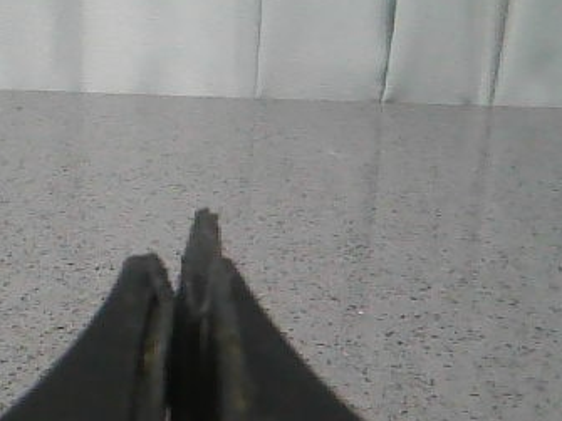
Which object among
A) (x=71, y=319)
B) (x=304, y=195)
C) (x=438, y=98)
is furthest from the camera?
(x=438, y=98)

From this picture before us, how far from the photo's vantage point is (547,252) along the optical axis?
0.47 meters

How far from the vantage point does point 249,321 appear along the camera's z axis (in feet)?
0.33

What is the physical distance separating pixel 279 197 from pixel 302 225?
47 mm

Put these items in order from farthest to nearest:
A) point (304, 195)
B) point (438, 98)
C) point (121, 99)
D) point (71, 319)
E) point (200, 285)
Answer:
point (438, 98) > point (121, 99) > point (304, 195) > point (71, 319) > point (200, 285)

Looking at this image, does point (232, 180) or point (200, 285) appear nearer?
point (200, 285)

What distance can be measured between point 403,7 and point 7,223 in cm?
43.5

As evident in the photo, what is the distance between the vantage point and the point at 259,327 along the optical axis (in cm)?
10.0

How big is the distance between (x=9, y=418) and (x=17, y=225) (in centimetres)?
38.8

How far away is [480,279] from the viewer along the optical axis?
427mm

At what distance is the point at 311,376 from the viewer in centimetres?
9.0

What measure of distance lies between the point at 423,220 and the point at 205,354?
1.330 ft

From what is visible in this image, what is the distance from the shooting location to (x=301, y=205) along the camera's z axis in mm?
504

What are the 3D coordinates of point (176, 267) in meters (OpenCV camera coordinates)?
(-0.052, 0.028, 0.410)

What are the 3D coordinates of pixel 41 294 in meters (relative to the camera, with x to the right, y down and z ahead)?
(-0.109, 0.039, 0.372)

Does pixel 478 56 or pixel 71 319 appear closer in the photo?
pixel 71 319

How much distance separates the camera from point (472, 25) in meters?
0.76

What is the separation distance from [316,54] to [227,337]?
0.67 metres

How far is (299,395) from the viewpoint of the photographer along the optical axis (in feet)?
0.28

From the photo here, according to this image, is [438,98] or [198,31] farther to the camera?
[438,98]

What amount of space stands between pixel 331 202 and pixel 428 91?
0.30 m

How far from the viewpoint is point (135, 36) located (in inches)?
28.54

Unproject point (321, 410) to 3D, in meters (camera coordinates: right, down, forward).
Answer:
(0.004, 0.019, 0.082)
